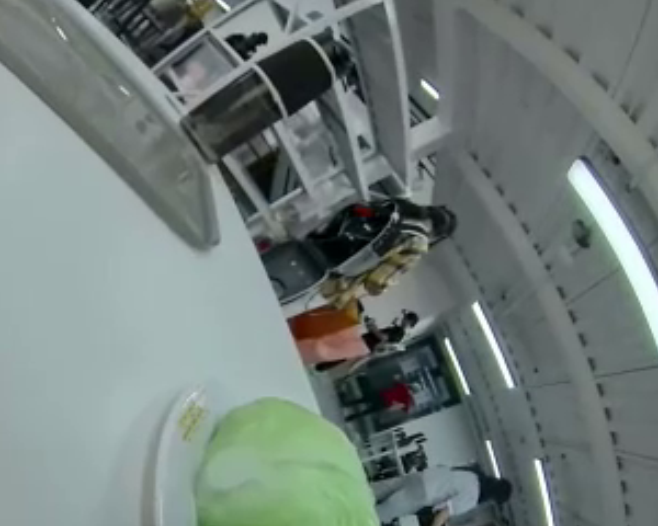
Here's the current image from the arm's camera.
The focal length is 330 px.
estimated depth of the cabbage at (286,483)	11.6 cm
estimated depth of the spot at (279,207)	337.9 cm
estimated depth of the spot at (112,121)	22.4 cm
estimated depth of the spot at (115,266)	13.8 cm
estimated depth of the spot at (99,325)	10.6 cm
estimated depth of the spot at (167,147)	33.3 cm
